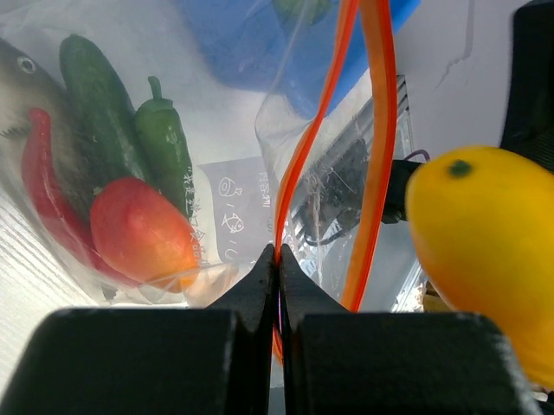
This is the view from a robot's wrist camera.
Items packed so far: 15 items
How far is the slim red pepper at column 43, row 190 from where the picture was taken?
Roughly 25.7 centimetres
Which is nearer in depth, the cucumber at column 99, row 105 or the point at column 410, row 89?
The cucumber at column 99, row 105
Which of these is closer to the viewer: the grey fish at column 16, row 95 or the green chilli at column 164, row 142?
The grey fish
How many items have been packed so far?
15 items
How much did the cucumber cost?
The photo can't show what the cucumber cost.
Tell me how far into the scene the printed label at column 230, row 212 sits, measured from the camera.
Roughly 38.9 centimetres
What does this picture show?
A close view of a clear plastic bag with orange edging that holds a fish, a cucumber, peppers and a red-orange fruit, with a yellow fruit-like object and dark gripper parts nearby.
